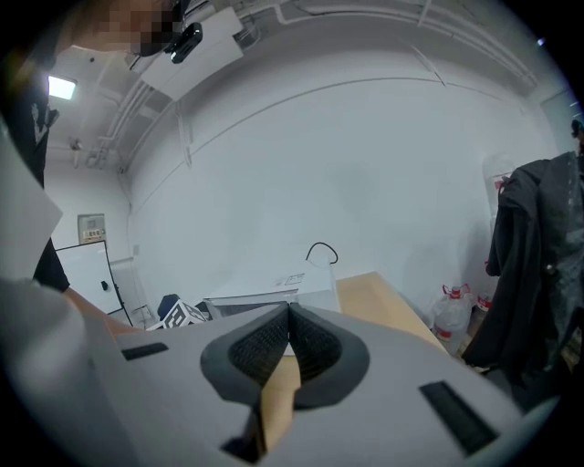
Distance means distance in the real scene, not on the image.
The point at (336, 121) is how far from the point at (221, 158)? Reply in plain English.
Approximately 87.5 cm.
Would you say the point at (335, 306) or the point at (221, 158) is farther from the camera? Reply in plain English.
It would be the point at (221, 158).
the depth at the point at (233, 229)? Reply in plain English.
Looks like 95.5 cm.
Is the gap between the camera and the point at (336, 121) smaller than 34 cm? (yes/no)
No
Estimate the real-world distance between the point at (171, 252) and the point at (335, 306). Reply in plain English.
Approximately 159.3 cm.
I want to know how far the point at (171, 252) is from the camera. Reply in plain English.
Roughly 113.9 cm.
